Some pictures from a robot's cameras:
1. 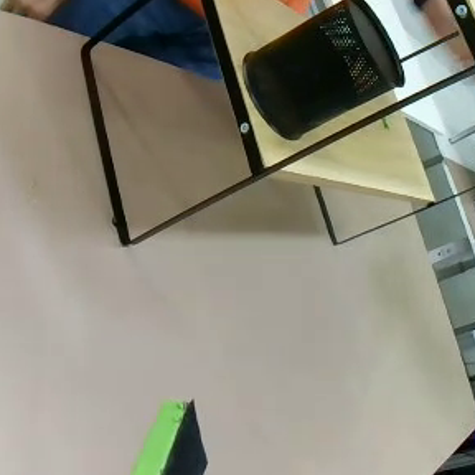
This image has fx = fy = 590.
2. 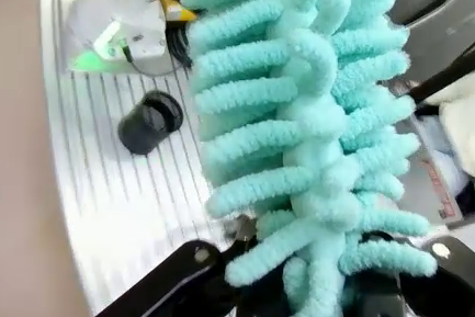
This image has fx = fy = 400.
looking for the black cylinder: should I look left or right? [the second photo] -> left
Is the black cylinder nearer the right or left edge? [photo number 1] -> right
